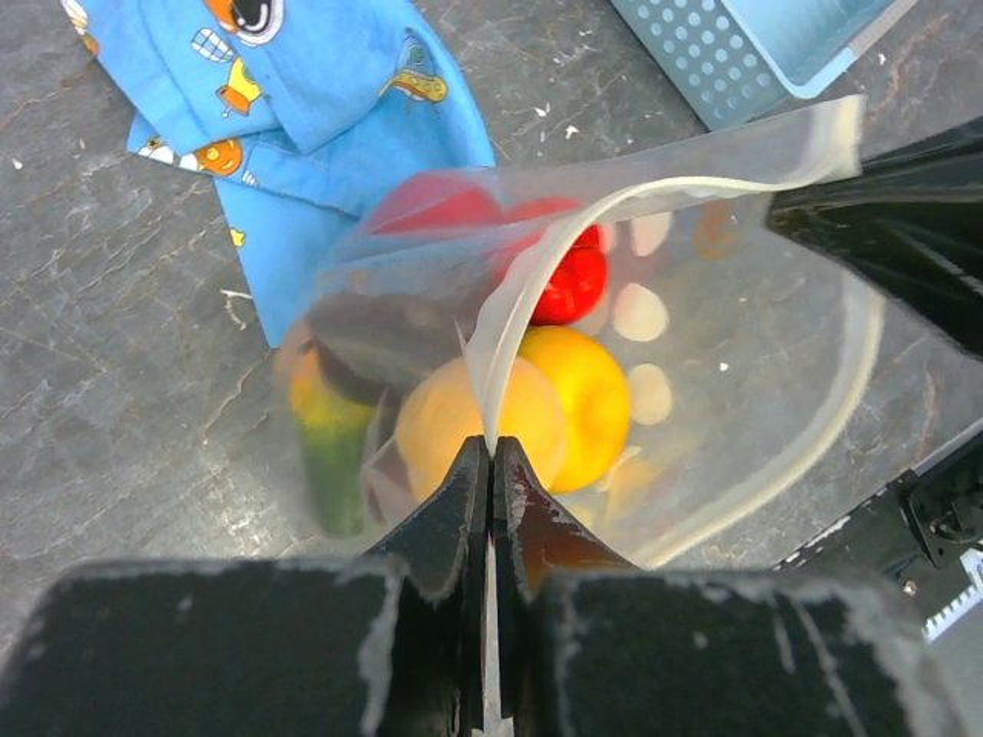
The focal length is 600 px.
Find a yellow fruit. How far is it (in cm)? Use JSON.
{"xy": [589, 383], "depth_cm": 26.9}
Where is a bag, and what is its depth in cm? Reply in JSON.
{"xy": [687, 399], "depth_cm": 25.5}
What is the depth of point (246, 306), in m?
0.349
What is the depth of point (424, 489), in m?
0.189
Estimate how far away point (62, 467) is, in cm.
31.6
